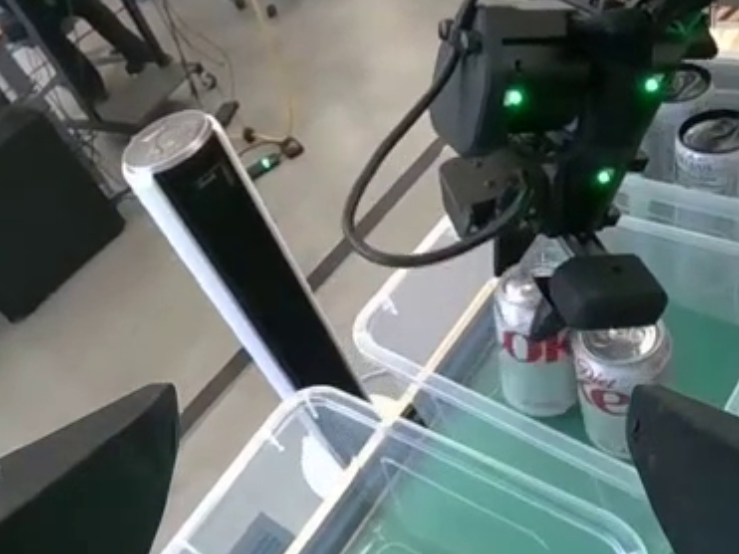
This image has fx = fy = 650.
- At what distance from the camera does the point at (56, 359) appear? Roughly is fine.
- That's 225 centimeters.
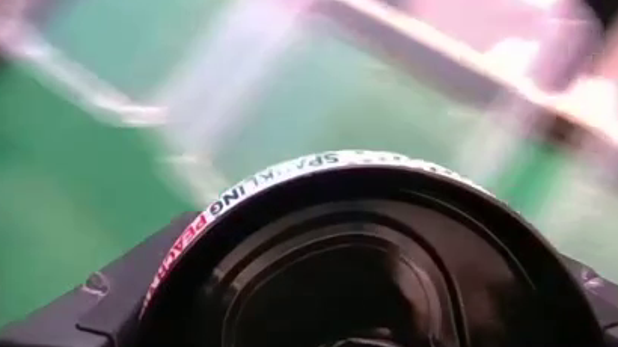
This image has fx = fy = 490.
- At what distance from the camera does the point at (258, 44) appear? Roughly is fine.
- That's 52 centimeters.
